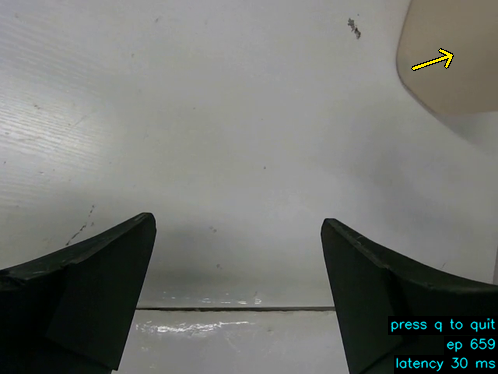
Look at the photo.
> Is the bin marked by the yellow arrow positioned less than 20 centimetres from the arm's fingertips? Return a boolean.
False
